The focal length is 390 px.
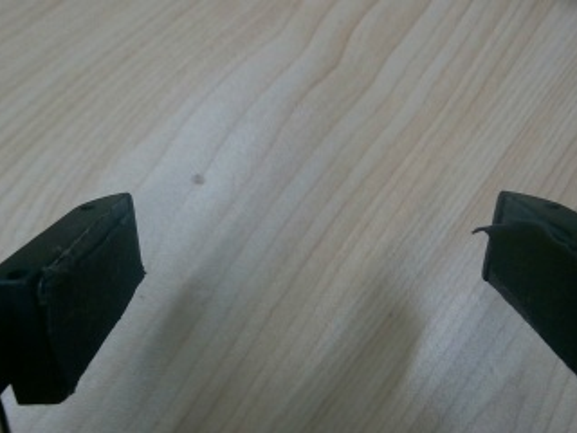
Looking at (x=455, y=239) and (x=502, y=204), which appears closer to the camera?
(x=502, y=204)

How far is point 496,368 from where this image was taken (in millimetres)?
115

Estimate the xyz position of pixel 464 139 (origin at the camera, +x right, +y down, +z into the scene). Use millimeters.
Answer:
(66, -29, 148)

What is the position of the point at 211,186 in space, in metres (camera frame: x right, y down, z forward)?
(-0.026, -0.010, 0.131)

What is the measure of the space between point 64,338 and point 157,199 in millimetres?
69

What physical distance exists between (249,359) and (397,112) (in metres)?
0.10

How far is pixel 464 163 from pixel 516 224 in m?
0.07

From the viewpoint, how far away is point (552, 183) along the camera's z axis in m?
0.14

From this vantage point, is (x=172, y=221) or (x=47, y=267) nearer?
(x=47, y=267)

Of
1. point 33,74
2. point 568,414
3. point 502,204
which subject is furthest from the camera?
point 33,74

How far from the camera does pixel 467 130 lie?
150mm

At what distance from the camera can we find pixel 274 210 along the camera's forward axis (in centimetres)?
12.9

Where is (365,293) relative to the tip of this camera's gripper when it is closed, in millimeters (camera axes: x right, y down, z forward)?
(15, 17, 8)

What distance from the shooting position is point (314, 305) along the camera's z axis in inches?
4.64

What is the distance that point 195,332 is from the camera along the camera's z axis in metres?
0.11

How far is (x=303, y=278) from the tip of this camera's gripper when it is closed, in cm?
1.6

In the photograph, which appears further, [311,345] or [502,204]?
[311,345]

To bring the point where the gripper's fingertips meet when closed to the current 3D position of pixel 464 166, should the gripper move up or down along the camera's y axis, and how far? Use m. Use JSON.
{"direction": "up", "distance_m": 0.024}

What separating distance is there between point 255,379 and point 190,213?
0.05 meters

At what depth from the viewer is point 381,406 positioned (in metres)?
0.11

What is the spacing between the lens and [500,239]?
8.8 centimetres

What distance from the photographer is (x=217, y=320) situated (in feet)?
0.37

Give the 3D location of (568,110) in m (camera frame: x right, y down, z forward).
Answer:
(0.114, -0.043, 0.159)

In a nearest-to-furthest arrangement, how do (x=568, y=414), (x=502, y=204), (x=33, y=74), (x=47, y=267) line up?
(x=47, y=267) → (x=502, y=204) → (x=568, y=414) → (x=33, y=74)

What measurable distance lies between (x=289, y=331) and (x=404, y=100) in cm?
9.9

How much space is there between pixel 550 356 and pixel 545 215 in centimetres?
6.5

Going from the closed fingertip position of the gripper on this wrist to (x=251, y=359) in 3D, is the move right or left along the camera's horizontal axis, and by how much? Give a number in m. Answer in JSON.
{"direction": "left", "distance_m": 0.019}
